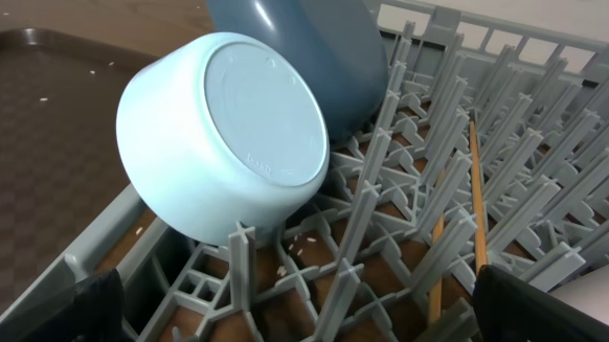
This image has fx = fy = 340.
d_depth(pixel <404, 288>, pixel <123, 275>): 8.2 cm.
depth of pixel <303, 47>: 23.6 cm.
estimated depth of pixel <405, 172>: 32.6 cm.
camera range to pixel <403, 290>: 23.5 cm.
